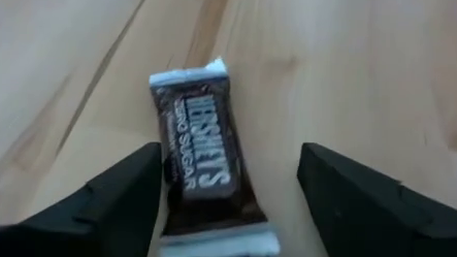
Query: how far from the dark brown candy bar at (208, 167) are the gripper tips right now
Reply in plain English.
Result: Measured from the fingertips, the dark brown candy bar at (208, 167) is 1.1 cm away.
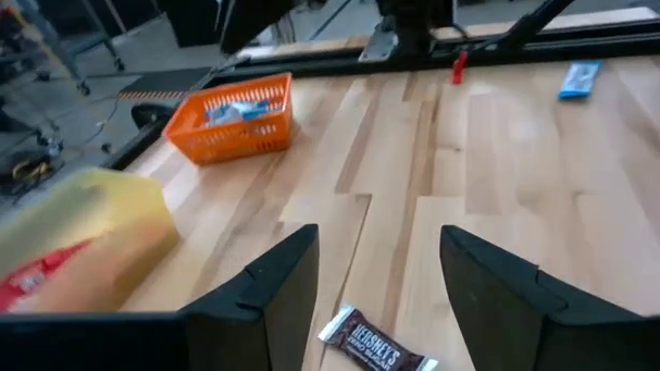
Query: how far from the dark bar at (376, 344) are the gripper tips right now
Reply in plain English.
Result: Measured from the fingertips, the dark bar at (376, 344) is 14.7 cm away.
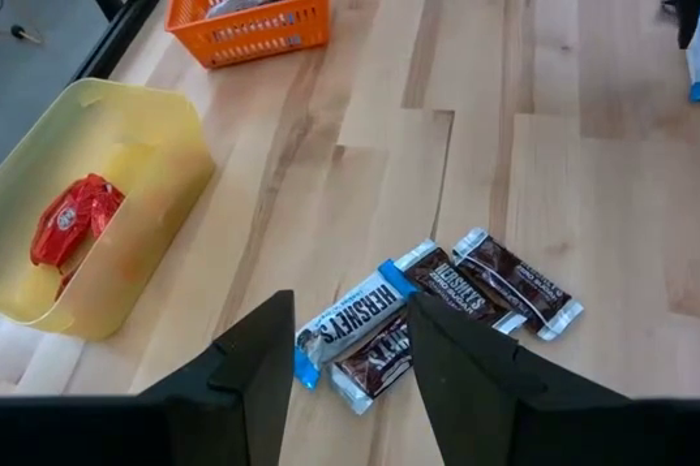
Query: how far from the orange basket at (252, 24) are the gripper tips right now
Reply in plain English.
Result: Measured from the fingertips, the orange basket at (252, 24) is 33.8 cm away.
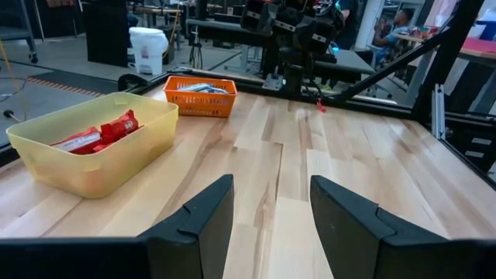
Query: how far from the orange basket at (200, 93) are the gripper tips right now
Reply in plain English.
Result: Measured from the fingertips, the orange basket at (200, 93) is 43.3 cm away.
